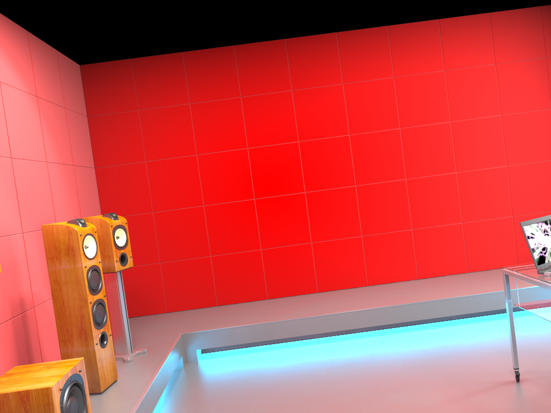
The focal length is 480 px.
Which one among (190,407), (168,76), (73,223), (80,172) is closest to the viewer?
(73,223)

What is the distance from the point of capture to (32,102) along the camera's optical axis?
353 cm

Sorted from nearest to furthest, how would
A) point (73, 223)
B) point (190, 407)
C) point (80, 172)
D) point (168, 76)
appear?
1. point (73, 223)
2. point (190, 407)
3. point (80, 172)
4. point (168, 76)

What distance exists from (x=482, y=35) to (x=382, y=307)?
2830mm

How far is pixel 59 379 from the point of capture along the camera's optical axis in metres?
2.13

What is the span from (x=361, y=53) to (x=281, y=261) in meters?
2.16

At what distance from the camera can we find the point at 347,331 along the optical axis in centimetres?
412

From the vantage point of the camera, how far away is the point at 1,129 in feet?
10.0

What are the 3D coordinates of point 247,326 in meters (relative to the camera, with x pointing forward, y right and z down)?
(3.90, -0.23, 0.98)

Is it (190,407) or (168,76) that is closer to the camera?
(190,407)

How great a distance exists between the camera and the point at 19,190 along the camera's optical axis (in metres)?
3.18

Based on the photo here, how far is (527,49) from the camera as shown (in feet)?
15.3

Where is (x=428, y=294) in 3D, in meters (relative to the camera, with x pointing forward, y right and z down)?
(4.11, 1.32, 0.76)

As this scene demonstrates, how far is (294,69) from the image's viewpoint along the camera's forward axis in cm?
462

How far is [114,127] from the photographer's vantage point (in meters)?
4.62

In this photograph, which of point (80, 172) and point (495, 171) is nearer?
point (80, 172)

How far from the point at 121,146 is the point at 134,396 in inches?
103

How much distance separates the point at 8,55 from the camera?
3.27m

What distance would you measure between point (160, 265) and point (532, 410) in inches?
131

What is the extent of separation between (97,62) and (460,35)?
3.53 meters

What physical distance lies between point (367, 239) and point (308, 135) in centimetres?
117

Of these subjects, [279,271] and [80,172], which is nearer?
[80,172]

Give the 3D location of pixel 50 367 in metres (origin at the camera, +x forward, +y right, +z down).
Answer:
(2.31, -1.09, 0.78)
